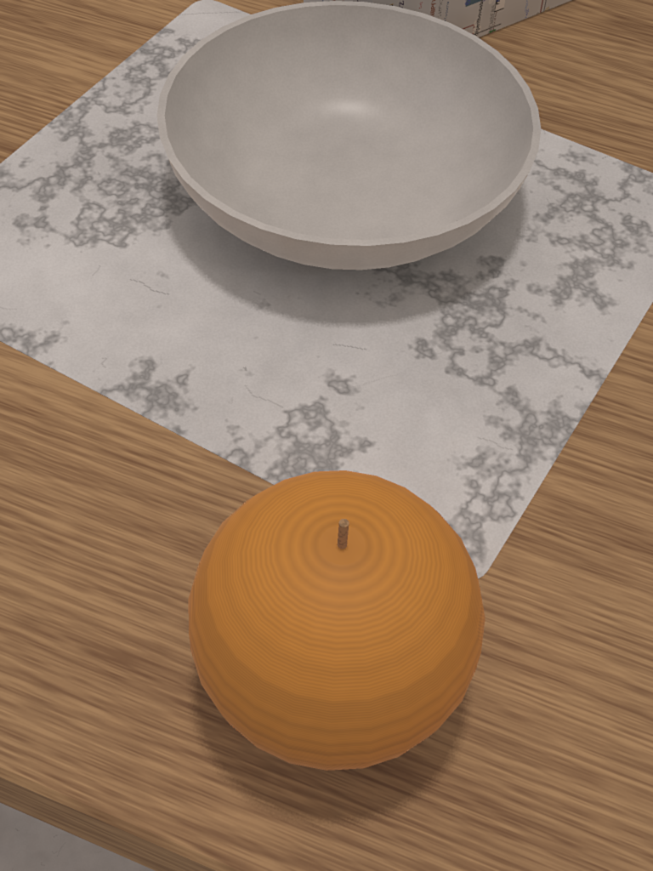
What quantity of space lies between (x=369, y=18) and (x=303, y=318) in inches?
5.79

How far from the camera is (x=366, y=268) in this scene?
17.66 inches

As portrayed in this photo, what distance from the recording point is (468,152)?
1.653 ft

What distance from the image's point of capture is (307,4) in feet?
1.68

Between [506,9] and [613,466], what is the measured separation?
25.7 centimetres

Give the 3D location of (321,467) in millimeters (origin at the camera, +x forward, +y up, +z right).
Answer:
(419, -11, -2)

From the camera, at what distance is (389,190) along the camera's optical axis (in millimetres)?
500

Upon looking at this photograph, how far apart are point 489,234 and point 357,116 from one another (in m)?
0.08

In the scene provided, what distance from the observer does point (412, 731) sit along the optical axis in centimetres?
31.5

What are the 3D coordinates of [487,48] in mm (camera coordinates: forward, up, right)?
(499, 159, 66)

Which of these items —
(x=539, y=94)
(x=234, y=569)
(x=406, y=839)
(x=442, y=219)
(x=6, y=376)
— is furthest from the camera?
(x=539, y=94)

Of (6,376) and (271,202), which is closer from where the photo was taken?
(6,376)

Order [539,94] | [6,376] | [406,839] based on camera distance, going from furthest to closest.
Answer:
[539,94]
[6,376]
[406,839]

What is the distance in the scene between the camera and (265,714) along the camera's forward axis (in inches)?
12.21

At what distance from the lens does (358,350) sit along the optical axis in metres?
0.45

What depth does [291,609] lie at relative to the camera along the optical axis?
0.996 feet

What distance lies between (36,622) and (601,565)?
18.3 cm

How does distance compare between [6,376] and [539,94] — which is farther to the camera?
[539,94]

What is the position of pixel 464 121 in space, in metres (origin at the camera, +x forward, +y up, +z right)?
(0.510, 0.132, 0.058)

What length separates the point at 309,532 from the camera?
0.31 metres

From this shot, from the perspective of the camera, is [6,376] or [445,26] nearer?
[6,376]

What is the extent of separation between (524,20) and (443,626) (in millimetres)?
374

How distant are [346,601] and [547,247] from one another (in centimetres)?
23.5
